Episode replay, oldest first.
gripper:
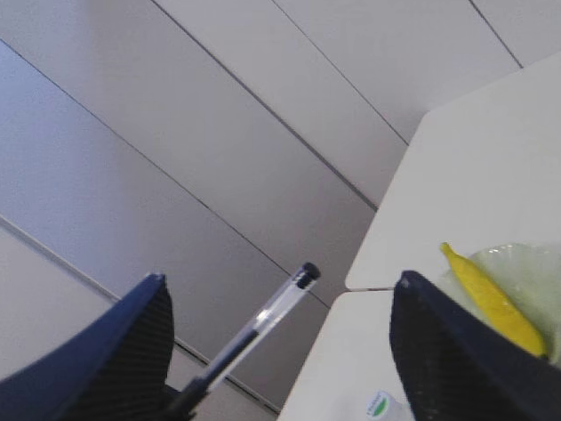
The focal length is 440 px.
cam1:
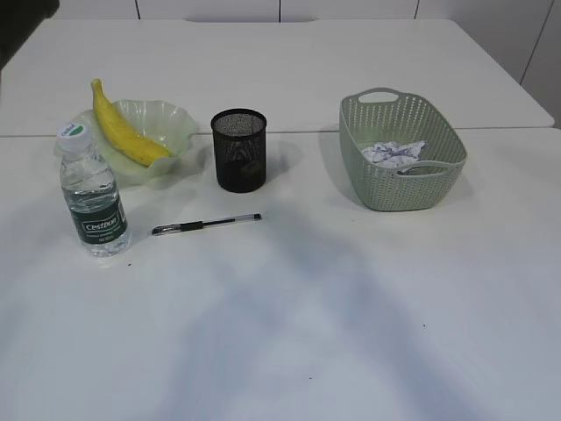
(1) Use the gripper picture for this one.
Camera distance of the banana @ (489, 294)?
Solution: approx. 0.62 m
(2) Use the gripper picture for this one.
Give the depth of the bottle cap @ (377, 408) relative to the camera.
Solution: approx. 0.45 m
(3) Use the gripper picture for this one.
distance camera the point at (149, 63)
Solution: approx. 1.47 m
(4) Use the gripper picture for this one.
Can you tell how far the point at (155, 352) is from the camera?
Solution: approx. 0.11 m
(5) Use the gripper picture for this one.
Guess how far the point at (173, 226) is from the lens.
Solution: approx. 1.44 m
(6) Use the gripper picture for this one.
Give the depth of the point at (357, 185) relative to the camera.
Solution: approx. 1.79 m
